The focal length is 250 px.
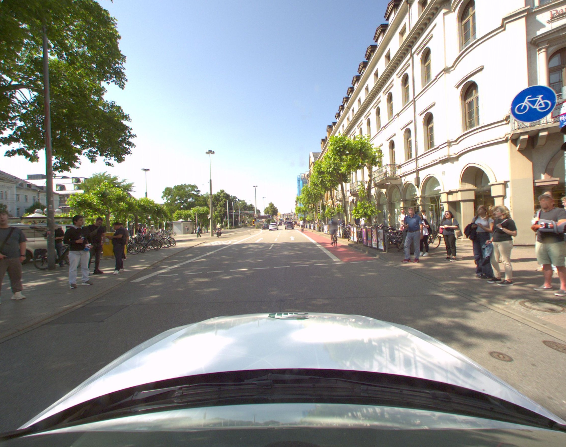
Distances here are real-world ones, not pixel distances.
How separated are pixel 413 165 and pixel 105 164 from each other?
20392 mm

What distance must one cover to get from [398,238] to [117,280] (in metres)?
10.3

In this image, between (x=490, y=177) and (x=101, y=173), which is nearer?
(x=490, y=177)

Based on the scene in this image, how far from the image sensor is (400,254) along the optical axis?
31.3ft

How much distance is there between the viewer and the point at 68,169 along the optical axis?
1300 centimetres

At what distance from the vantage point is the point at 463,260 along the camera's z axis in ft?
25.8

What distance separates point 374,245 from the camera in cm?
1141

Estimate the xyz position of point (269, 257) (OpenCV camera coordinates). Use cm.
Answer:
(-58, 141, 1034)

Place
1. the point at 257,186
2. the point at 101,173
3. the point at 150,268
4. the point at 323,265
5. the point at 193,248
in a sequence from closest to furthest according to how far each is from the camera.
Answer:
the point at 323,265 < the point at 150,268 < the point at 193,248 < the point at 101,173 < the point at 257,186

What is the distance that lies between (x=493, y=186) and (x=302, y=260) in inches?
355

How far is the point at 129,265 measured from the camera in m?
9.68

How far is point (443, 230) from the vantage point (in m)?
8.13

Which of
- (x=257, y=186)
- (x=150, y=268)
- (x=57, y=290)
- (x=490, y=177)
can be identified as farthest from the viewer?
(x=257, y=186)

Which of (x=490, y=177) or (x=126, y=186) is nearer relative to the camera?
(x=490, y=177)

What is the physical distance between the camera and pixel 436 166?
558 inches

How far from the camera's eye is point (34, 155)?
39.4 ft

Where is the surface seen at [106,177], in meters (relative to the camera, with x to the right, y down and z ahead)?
(-41.23, -10.64, 57.54)

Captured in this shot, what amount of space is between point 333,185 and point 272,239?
12.9m

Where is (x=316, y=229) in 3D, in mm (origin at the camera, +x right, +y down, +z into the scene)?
(4661, 897, 34593)

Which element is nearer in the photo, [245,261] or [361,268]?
[361,268]

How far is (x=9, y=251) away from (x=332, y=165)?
14.7m

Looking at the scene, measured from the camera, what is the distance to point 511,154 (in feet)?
32.0

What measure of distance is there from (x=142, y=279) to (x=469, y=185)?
14818 mm
